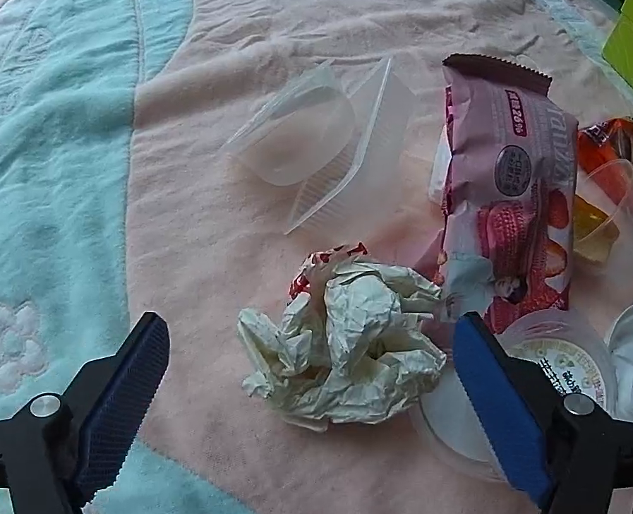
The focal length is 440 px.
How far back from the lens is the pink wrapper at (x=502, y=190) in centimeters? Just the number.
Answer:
15.8
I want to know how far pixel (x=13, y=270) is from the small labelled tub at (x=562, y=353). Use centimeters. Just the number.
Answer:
23.7
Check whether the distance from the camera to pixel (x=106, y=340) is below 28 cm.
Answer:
yep
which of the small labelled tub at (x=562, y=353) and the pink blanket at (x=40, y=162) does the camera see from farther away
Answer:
pink blanket
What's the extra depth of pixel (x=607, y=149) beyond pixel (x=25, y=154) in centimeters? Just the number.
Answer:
4.7
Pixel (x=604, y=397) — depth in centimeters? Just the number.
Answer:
14.1
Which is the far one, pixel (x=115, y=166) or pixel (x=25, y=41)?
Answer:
pixel (x=25, y=41)
